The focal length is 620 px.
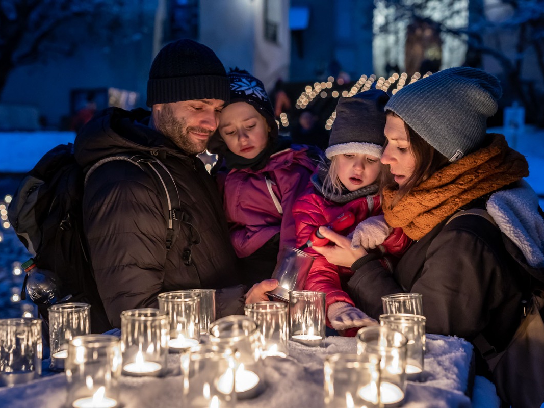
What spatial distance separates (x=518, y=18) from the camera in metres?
22.1

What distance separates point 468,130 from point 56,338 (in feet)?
5.76

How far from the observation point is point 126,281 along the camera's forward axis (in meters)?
2.67

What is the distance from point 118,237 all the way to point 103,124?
0.57 m

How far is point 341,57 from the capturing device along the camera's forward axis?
3035cm

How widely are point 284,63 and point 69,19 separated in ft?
34.2

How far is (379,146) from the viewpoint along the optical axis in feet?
10.6

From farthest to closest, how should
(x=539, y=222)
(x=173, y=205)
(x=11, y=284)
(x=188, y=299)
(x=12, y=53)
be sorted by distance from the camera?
(x=12, y=53) > (x=11, y=284) > (x=173, y=205) > (x=539, y=222) > (x=188, y=299)

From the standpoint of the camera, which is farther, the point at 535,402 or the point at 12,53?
the point at 12,53

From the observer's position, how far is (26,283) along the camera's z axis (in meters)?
2.96

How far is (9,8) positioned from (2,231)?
1984 cm

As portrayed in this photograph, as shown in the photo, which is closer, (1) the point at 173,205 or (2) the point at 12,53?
(1) the point at 173,205

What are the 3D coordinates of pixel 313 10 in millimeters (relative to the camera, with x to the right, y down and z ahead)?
(2127, -9843, 31758)

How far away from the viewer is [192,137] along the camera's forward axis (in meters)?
3.15

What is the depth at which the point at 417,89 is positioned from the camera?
8.48 ft

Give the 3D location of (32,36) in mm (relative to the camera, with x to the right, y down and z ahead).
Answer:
(-11194, -7825, 29213)

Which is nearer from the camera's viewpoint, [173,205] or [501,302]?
[501,302]

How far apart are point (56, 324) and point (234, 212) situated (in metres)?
1.69

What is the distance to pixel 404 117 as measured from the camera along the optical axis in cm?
256

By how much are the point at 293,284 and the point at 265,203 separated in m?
1.19

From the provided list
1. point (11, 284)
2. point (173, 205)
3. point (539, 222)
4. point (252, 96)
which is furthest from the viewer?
point (11, 284)

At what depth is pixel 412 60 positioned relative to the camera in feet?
91.5

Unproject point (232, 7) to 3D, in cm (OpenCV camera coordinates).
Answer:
(-138, -692, 2201)
